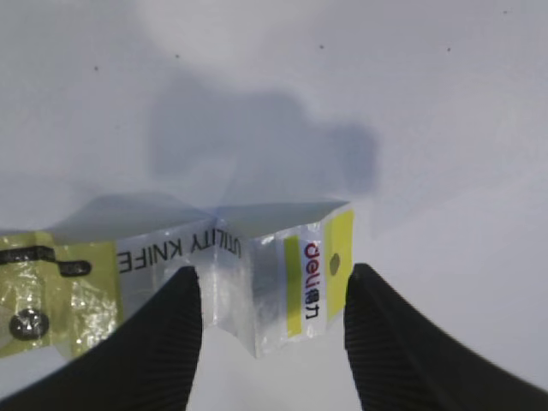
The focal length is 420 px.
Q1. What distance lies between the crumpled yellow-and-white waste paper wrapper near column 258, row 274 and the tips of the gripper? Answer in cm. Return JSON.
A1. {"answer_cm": 0.4}

